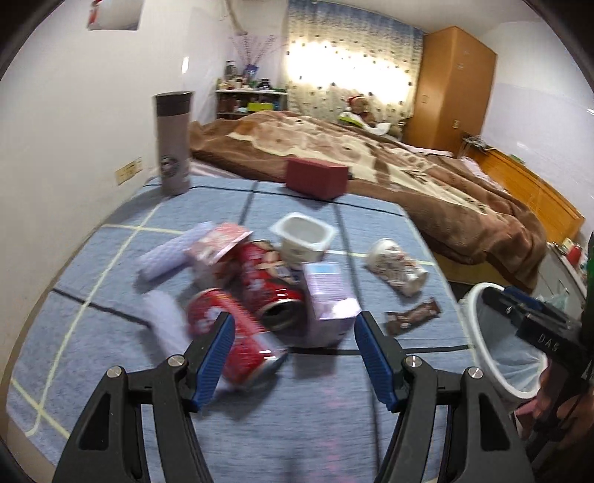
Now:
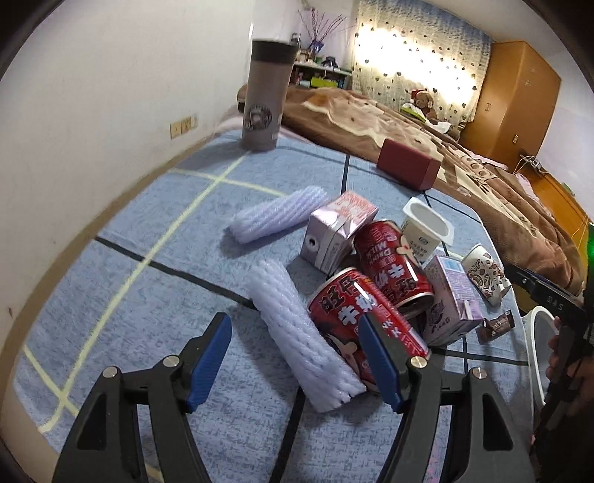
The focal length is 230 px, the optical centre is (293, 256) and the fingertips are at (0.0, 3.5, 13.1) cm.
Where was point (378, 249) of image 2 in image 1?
[245, 268]
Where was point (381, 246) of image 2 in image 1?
[247, 265]
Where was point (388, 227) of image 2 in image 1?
[253, 247]
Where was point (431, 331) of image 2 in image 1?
[309, 333]
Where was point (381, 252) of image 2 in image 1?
[244, 271]
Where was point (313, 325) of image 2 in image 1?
[186, 336]
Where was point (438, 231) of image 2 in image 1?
[310, 239]
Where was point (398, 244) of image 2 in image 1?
[265, 260]
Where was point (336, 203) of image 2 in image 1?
[208, 236]
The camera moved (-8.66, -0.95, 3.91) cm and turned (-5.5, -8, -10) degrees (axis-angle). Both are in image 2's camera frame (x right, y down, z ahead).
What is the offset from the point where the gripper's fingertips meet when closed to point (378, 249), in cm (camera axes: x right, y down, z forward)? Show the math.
Same point in image 1: (245, 268)
Lens distortion: small
Corrected for the turn = (245, 268) rotated by (5.5, 8, 10) degrees = (278, 240)
Shift in x = 278 - 378 = -100 px
Pixels from centre = 278 - 293 = -15 px
Depth = (focal length * move right - pixels from centre * move ahead) / shift = (230 * (-8.66) - (-15) * 3.91) / (-100) = (-1991.8 - (-58.65)) / (-100) = -1933.15 / (-100) = 19.3 cm
Right of the camera ~ 7.5 cm
Down from the camera ~ -0.6 cm
Offset = (right, down, depth) - fingertips = (7.5, -0.6, 19.3) - (0.0, 3.5, 13.1) = (7.5, -4.1, 6.2) cm
Between the fingers? no
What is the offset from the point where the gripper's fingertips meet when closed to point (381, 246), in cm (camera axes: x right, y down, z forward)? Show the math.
Same point in image 1: (247, 265)
Lens distortion: small
Corrected for the turn = (247, 265) rotated by (5.5, 8, 10) degrees = (281, 238)
Shift in x = 281 - 381 = -100 px
Pixels from centre = 281 - 293 = -12 px
Depth = (focal length * move right - pixels from centre * move ahead) / shift = (230 * (-8.66) - (-12) * 3.91) / (-100) = (-1991.8 - (-46.92)) / (-100) = -1944.88 / (-100) = 19.4 cm
Right of the camera ~ 7.8 cm
Down from the camera ~ -0.9 cm
Offset = (right, down, depth) - fingertips = (7.8, -0.9, 19.4) - (0.0, 3.5, 13.1) = (7.8, -4.4, 6.3) cm
Between the fingers? no
